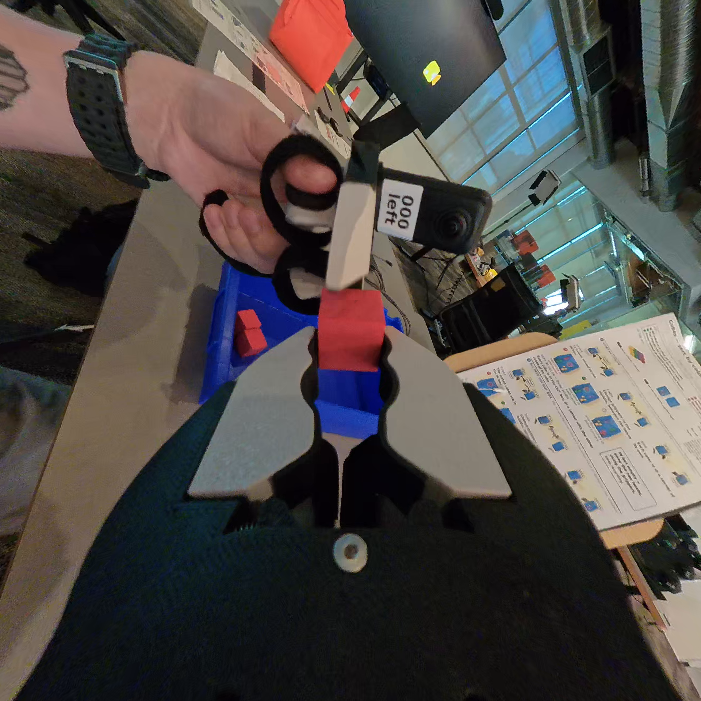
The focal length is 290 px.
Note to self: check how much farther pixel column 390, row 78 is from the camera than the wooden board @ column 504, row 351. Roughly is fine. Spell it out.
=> two thousand three hundred thirty-two millimetres
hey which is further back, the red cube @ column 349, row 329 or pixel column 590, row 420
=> pixel column 590, row 420
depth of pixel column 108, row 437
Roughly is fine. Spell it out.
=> two hundred forty-three millimetres
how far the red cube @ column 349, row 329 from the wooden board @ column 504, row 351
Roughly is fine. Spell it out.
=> five hundred twenty-four millimetres
